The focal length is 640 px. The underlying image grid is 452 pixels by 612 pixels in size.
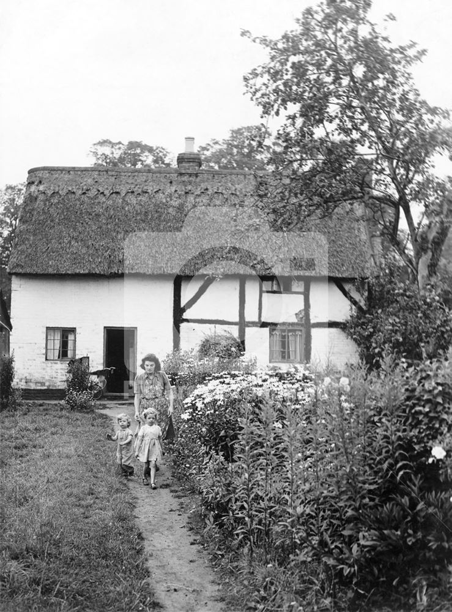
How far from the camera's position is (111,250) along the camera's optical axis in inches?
651

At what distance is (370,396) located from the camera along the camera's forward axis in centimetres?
420

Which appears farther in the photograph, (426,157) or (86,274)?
(86,274)

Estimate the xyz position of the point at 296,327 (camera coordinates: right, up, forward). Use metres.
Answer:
(1.86, -0.58, 17.05)

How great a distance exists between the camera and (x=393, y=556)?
386cm

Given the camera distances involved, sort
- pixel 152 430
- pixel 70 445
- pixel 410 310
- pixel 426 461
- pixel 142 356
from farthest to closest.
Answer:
pixel 142 356 → pixel 410 310 → pixel 70 445 → pixel 152 430 → pixel 426 461

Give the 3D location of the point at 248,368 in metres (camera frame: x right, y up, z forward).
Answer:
(0.34, -0.96, 9.86)

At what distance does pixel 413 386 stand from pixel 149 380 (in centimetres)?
491

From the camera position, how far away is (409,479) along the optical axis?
159 inches

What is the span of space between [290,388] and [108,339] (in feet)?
35.2

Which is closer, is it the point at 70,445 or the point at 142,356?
the point at 70,445

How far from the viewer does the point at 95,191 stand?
58.9 ft

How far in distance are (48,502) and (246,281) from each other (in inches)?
440

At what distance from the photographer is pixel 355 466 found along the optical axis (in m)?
3.93

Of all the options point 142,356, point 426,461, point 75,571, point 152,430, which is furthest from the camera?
point 142,356

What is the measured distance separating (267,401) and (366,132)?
20.2ft

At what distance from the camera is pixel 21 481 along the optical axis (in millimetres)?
6852

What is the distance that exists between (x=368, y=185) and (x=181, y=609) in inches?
292

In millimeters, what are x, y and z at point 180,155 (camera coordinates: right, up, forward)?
(-1382, 4524, 19375)

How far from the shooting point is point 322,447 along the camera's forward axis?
4.26 m

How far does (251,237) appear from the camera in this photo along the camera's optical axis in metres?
16.8

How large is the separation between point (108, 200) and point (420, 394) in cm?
1489
